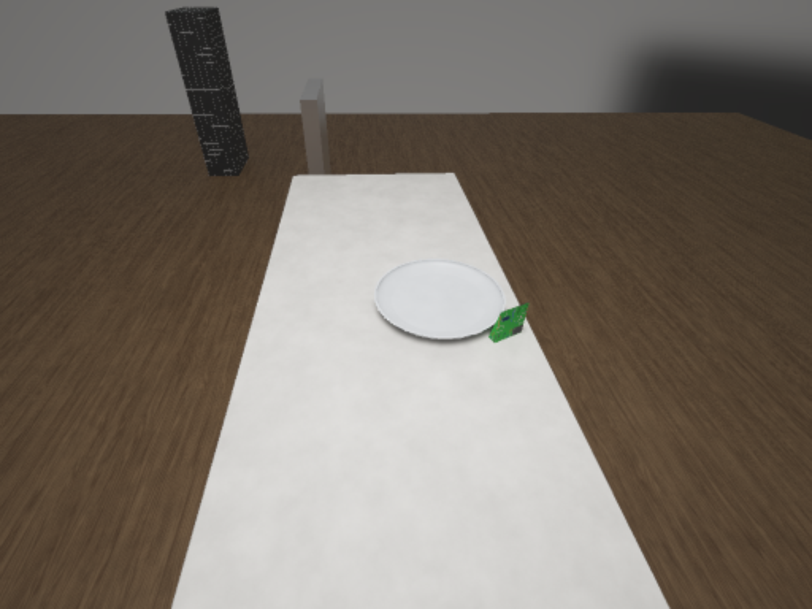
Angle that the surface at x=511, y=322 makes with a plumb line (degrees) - 0°
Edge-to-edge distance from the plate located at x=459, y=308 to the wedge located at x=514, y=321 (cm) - 1.0 centimetres
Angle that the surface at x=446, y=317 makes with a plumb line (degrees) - 90°
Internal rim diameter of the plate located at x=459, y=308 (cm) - 25.1 centimetres
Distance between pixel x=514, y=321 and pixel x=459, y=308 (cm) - 12.3 centimetres
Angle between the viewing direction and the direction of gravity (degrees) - 52°
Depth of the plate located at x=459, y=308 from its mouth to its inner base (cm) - 1.7 centimetres
